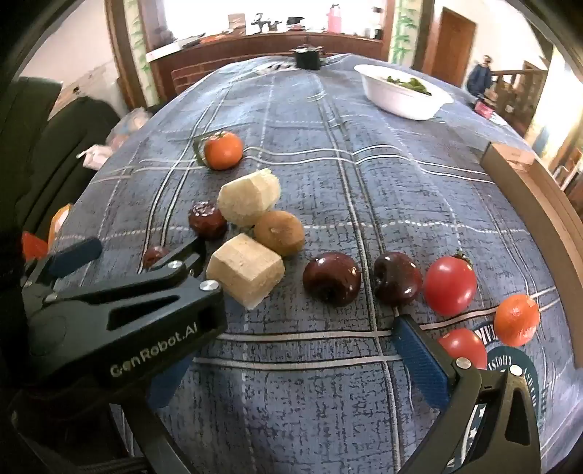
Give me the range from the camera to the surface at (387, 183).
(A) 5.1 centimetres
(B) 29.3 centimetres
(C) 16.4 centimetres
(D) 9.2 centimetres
C
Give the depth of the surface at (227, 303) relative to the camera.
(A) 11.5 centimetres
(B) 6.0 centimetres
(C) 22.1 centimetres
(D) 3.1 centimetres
A
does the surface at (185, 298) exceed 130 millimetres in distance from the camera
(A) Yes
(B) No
B
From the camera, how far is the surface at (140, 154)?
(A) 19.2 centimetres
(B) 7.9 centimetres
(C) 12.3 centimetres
A
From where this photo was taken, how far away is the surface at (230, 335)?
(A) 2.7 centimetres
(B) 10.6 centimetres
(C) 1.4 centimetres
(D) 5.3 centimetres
B
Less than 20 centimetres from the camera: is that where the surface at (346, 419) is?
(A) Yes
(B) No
A
